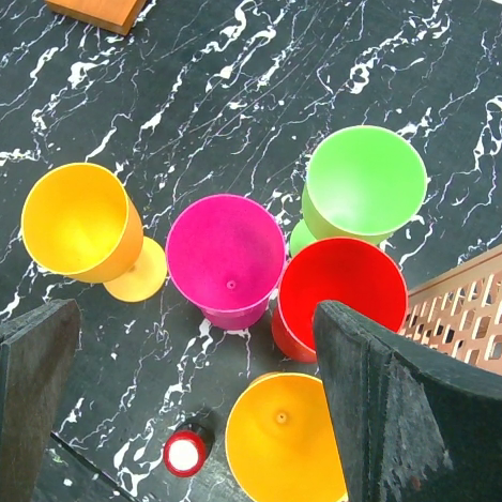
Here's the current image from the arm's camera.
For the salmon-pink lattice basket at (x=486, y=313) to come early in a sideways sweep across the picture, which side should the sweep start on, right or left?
Right
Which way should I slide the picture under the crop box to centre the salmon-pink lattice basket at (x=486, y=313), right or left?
Left
